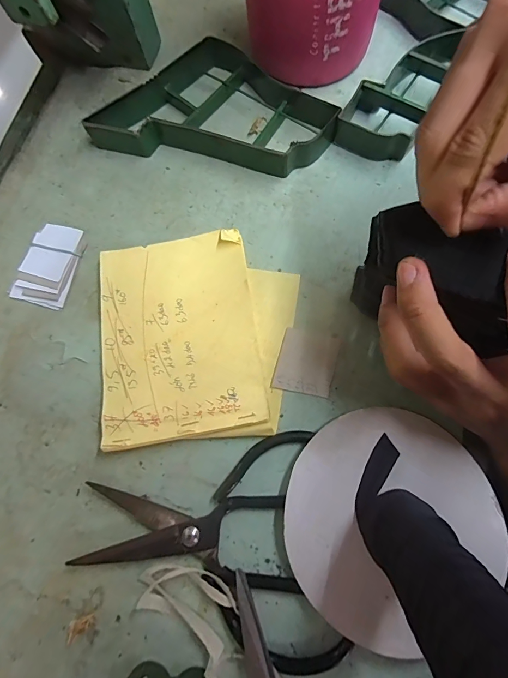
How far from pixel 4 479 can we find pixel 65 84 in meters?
0.360

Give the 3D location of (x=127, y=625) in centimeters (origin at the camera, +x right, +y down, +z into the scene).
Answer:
(-7.8, 17.6, 25.9)

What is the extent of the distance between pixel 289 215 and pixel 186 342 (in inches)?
5.34

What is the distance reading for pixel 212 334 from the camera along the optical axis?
11.29 inches

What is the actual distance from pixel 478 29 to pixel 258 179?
0.694 feet

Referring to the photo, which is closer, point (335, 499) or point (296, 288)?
point (335, 499)

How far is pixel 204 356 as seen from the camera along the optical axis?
11.16 inches

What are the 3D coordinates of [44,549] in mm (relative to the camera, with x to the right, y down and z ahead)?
(-137, 137, 273)

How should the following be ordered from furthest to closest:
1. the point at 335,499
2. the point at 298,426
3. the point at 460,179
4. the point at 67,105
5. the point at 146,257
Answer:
the point at 67,105 > the point at 146,257 > the point at 298,426 > the point at 335,499 > the point at 460,179

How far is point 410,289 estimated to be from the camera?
17.1 cm

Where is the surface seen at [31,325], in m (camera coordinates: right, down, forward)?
(-0.171, -0.013, 0.302)

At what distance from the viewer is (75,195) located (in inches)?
13.12

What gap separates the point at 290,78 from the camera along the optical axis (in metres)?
0.334

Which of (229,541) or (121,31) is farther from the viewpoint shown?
(121,31)

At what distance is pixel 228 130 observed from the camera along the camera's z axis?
0.340m

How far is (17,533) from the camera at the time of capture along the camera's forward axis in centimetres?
27.8

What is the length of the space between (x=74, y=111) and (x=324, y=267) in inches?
11.19

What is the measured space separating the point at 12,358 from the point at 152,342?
10.8cm

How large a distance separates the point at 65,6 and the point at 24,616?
0.442 m

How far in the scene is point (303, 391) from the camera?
27.9cm

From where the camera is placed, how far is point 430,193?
6.00 inches

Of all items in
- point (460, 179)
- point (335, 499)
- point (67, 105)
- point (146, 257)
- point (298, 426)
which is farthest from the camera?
point (67, 105)

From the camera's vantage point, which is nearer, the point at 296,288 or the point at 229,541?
the point at 229,541
